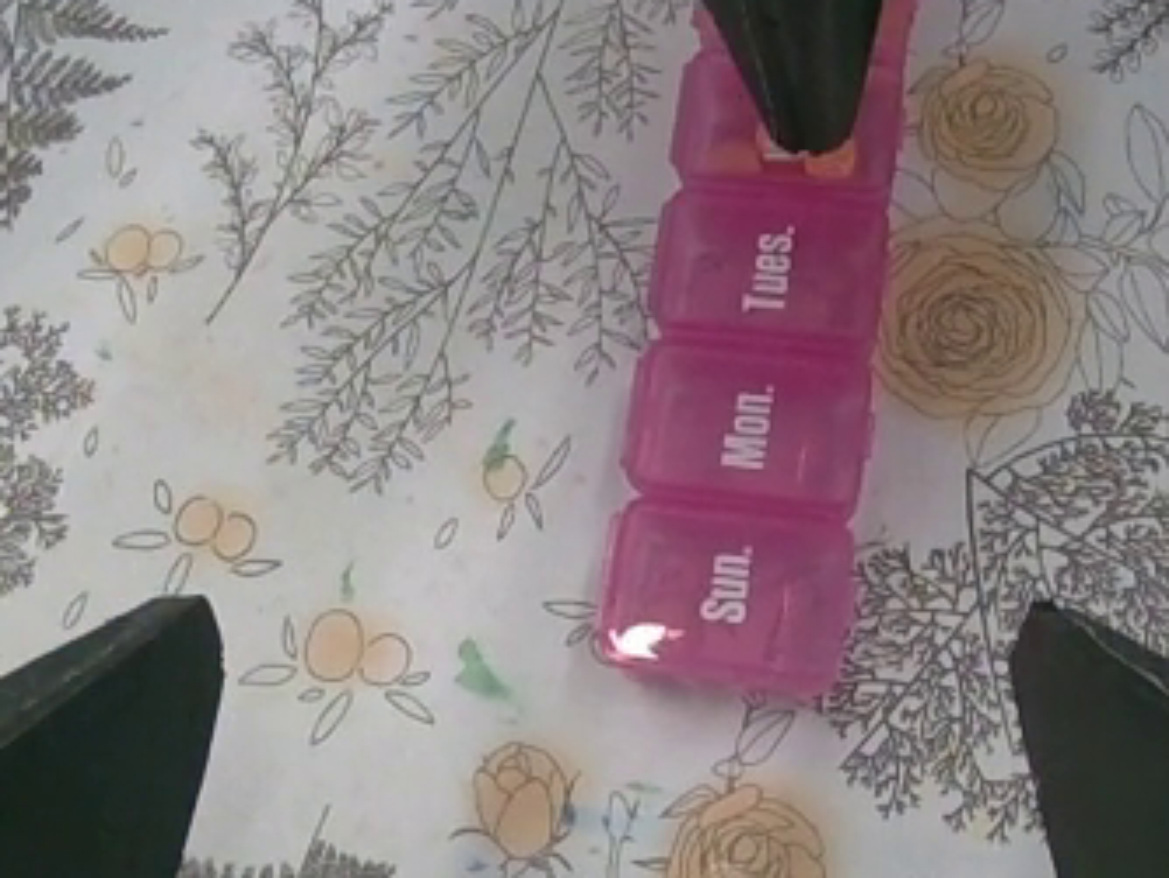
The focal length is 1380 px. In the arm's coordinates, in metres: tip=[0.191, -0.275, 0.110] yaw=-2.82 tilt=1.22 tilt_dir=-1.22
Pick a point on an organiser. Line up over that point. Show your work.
Organiser: pixel (754, 379)
Going straight down, the gripper lands at: (679, 755)
Error right in the picture ≈ 0.014 m
Error up in the picture ≈ 0.059 m
Picture right, in the arm's axes = (cos(yaw), sin(yaw)) = (cos(-2.82), sin(-2.82)) = (-0.949, -0.316)
Picture up, in the arm's axes = (-sin(yaw), cos(yaw)) = (0.316, -0.949)
Move = error right × picture right + error up × picture up = 0.014 × (-0.949, -0.316) + 0.059 × (0.316, -0.949) = (0.005, -0.060) m
New position = tip + move = (0.191, -0.275) + (0.005, -0.060) = (0.196, -0.335) m
Length of the move = √(0.005² + (-0.060)²) = 0.060 m
Already lined up (within 0.02 m)? 0.060 ≥ 0.02, so no
